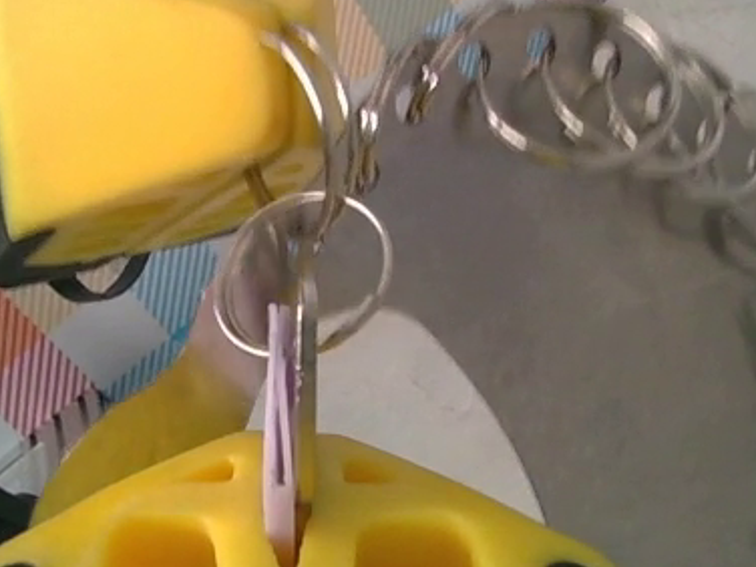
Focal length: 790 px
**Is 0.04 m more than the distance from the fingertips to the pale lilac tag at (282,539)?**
Yep.

